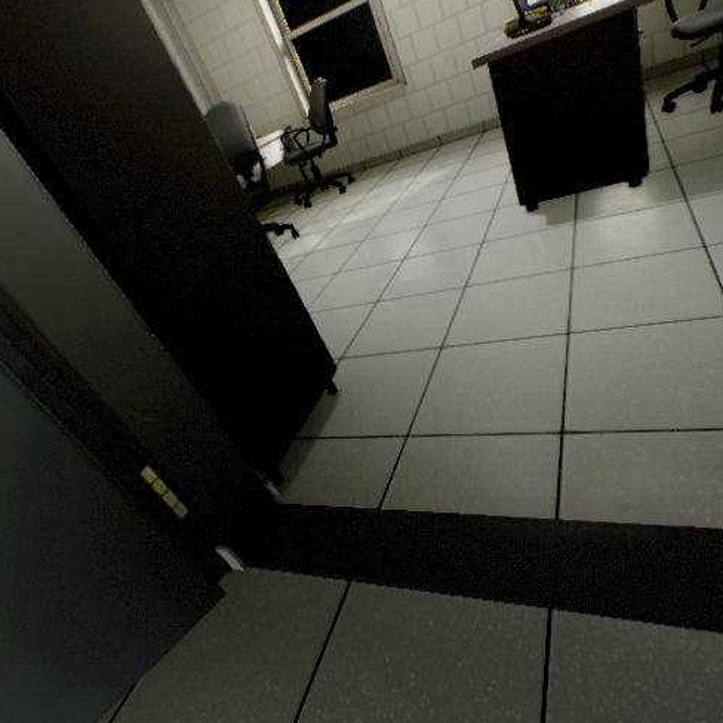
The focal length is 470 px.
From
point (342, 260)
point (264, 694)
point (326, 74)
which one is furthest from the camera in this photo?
point (326, 74)

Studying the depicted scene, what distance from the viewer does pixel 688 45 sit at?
3920 millimetres

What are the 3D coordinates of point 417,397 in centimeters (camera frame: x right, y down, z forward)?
(21, 13, 175)

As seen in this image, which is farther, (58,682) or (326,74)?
(326,74)

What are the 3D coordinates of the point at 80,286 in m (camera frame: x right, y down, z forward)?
(-0.61, -0.17, 1.09)

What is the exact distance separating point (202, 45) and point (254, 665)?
6439 millimetres

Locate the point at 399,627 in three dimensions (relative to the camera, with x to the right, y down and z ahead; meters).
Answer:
(0.09, 0.61, 1.10)

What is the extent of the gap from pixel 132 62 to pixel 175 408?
3.00 ft

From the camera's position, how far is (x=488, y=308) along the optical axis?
6.73 ft

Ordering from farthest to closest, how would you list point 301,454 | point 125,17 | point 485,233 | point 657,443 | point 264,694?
point 485,233 > point 301,454 > point 125,17 > point 657,443 > point 264,694

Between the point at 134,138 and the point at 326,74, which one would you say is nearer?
the point at 134,138

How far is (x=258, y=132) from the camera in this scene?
19.7 ft

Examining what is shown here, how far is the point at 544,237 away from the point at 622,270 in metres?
0.60

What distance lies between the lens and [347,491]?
1.51m

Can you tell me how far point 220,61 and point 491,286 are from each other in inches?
204

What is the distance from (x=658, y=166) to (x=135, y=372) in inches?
113

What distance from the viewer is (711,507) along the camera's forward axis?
101 cm

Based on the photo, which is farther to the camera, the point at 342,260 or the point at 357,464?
the point at 342,260

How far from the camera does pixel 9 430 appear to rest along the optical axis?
0.98 metres

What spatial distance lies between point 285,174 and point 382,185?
2.05 metres

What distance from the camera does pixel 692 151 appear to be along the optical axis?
254 cm

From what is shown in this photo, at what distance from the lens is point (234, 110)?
402 centimetres

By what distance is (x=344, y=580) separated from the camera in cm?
126
